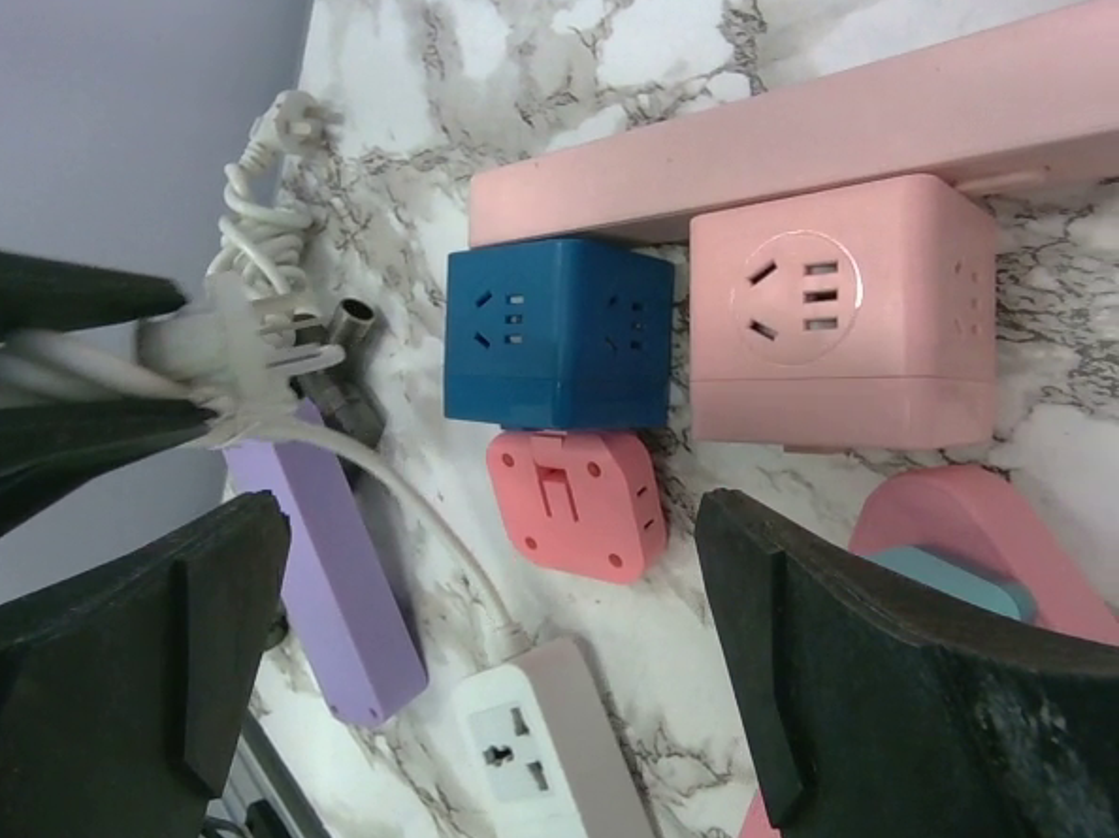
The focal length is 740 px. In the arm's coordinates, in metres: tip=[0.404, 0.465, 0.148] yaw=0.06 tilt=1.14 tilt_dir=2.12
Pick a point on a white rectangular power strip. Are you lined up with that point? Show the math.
White rectangular power strip: pixel (551, 771)
Where the gripper would land if lowered straight down: (783, 483)
Gap right in the image ≈ -0.079 m
Gap up in the image ≈ -0.105 m
Image right, in the arm's axes = (cos(yaw), sin(yaw)) = (cos(0.06), sin(0.06)) = (0.998, 0.060)
Image up, in the arm's axes = (-sin(yaw), cos(yaw)) = (-0.060, 0.998)
Move = gap right · image right + gap up · image up = -0.079 · (0.998, 0.060) + (-0.105) · (-0.060, 0.998) = (-0.073, -0.110) m
Target = tip + move = (0.404, 0.465) + (-0.073, -0.110) = (0.331, 0.355) m
Length of the move = √((-0.073)² + (-0.110)²) = 0.132 m
Lined up (within 0.02 m)? 0.132 ≥ 0.02, so no
